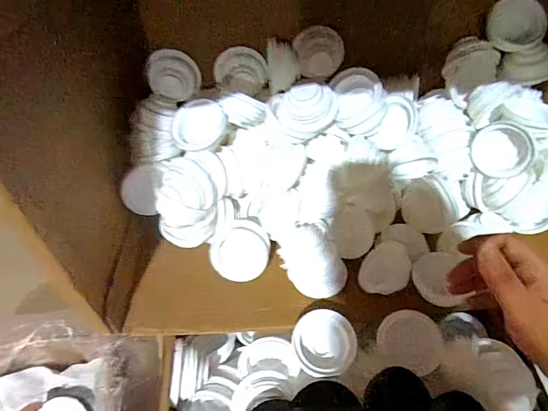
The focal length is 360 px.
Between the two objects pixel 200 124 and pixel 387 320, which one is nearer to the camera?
pixel 387 320

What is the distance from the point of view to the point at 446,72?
556 mm

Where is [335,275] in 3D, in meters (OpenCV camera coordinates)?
(0.091, 0.103, 0.530)

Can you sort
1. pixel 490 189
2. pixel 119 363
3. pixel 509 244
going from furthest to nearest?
pixel 490 189 → pixel 119 363 → pixel 509 244

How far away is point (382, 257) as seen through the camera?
52.9 centimetres

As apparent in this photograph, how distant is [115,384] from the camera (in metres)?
0.456

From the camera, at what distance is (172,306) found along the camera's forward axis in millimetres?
620

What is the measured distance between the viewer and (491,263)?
25.8 centimetres

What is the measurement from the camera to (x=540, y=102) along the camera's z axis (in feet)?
1.726

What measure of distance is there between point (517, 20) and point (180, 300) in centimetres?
67.5

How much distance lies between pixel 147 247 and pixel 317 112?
1.101 feet

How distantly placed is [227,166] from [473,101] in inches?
15.38

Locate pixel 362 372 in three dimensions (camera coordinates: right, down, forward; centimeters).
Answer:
(11.6, 21.8, 46.9)

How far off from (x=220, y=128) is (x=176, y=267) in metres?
0.250

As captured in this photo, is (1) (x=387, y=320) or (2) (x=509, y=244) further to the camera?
(1) (x=387, y=320)

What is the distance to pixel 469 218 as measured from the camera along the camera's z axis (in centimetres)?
56.5

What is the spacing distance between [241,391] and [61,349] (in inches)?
9.86

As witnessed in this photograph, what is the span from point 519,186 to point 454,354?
270 mm

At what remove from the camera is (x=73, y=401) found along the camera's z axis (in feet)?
1.768

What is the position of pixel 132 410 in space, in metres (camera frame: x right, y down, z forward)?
(-0.167, 0.244, 0.446)

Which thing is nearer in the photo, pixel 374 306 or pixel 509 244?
pixel 509 244

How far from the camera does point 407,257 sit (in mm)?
505

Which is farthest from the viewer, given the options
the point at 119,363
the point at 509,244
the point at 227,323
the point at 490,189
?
the point at 227,323
